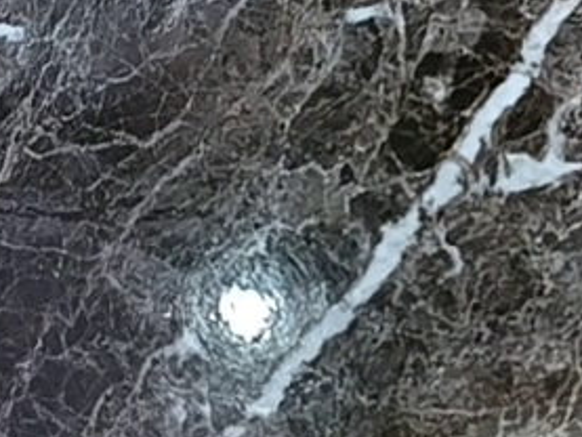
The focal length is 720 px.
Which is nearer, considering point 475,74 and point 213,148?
point 475,74

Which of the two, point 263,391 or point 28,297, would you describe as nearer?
point 263,391

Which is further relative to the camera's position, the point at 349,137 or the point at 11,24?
the point at 11,24

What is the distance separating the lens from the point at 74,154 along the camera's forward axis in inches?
7.69

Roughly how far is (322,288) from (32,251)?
0.087 m

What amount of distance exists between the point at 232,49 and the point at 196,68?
0.036 feet

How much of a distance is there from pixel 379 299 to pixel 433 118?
4.4 centimetres

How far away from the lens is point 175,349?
0.612 feet

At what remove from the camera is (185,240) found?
18.5cm

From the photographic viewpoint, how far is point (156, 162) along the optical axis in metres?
0.187

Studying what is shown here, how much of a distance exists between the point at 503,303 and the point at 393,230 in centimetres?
3.1

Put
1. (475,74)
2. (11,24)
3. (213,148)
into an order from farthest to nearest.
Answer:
(11,24)
(213,148)
(475,74)

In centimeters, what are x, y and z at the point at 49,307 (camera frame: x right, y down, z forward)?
(-6.9, 2.6, 19.9)

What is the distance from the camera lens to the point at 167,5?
0.186 m

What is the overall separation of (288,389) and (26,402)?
84 millimetres

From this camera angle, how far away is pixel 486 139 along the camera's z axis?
161 millimetres

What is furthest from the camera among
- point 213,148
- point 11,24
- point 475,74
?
point 11,24

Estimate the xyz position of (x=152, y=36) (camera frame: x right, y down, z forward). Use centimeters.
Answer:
(-3.8, -4.7, 18.7)

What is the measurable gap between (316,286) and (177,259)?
0.037 meters

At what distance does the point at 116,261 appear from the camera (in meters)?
0.192

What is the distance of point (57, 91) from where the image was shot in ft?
0.648

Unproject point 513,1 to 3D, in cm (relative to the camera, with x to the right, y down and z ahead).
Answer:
(5.2, -5.1, 15.8)

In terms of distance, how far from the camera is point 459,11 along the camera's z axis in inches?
6.37
